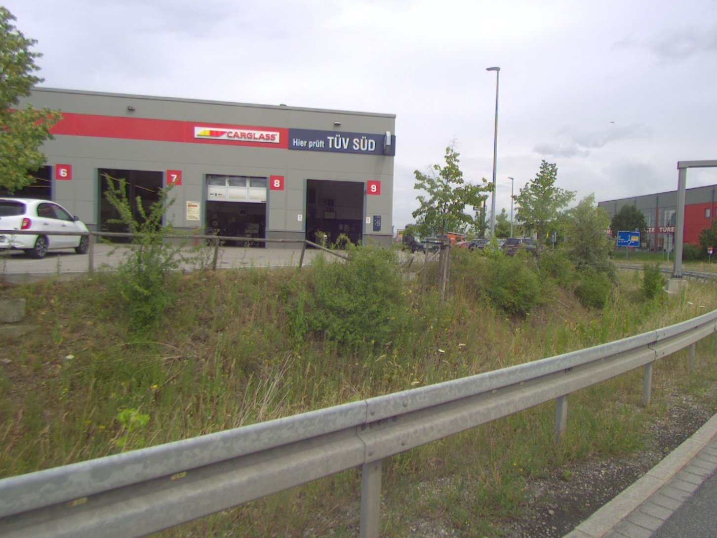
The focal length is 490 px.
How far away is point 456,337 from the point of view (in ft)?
41.3

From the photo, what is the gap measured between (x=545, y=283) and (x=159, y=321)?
48.0 feet

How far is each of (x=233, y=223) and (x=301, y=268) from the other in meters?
22.6

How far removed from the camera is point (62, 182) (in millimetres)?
24342

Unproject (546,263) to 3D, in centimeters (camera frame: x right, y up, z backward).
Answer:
(730, 20, -1862)

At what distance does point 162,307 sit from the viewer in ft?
29.4

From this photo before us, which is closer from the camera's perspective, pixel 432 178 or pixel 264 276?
pixel 264 276

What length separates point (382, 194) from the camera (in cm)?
2572

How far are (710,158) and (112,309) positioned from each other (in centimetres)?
3136

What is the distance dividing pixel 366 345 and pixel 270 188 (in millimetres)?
16251

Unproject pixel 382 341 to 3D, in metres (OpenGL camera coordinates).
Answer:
(0.54, -1.51, -10.72)

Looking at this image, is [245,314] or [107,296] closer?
[107,296]

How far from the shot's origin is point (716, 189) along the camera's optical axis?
244 feet

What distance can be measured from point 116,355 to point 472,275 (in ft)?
37.3

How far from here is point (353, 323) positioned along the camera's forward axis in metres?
11.0

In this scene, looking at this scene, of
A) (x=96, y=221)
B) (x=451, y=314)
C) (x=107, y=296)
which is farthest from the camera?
(x=96, y=221)

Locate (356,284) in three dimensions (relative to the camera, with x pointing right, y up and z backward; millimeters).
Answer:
(-28, -344, -10987)

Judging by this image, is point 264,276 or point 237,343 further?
point 264,276

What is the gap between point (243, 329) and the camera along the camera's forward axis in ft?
32.2

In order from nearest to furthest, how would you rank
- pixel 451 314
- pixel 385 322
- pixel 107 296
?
1. pixel 107 296
2. pixel 385 322
3. pixel 451 314

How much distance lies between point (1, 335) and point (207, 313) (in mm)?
3151

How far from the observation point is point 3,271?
959 centimetres

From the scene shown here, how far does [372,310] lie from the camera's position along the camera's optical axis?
11.3 meters
